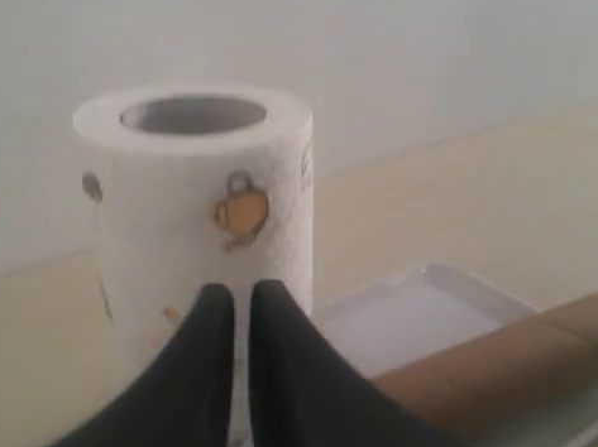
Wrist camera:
What's the distance from the claw tips to the orange teapot located at (x=242, y=211)? Give it in millimetres. Digits only.
72

